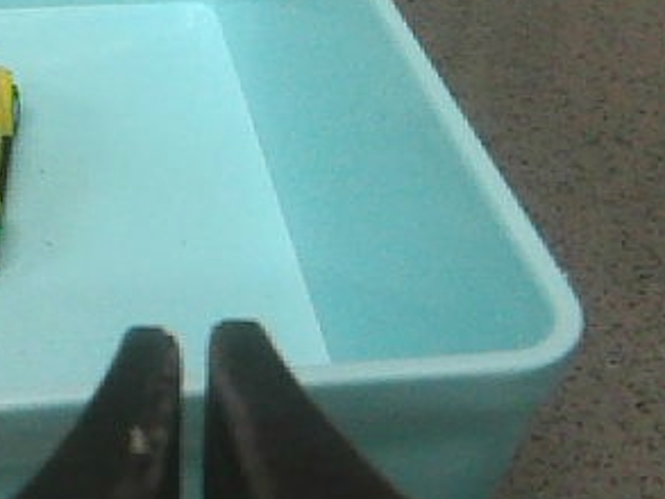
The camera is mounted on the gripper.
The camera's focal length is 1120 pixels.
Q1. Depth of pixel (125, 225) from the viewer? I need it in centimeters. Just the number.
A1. 35.0

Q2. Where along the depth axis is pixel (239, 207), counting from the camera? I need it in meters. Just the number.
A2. 0.363

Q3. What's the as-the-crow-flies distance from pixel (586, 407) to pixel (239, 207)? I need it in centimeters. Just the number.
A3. 12.0

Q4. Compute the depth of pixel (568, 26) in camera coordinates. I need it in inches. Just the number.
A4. 19.2

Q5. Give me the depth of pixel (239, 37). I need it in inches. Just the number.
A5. 16.3

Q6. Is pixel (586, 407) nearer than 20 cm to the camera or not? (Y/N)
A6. N

